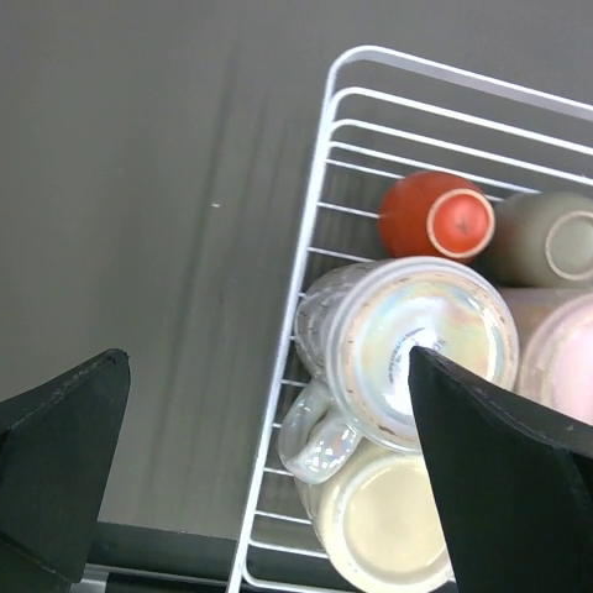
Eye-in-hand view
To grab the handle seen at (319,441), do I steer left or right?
Right.

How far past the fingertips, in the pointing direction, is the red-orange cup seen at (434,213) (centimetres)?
12.7 cm.

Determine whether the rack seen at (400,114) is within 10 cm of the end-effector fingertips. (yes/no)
No.

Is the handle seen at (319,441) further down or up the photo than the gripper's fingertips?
Down.

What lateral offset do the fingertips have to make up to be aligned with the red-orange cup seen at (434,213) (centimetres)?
9.2 cm to the right.

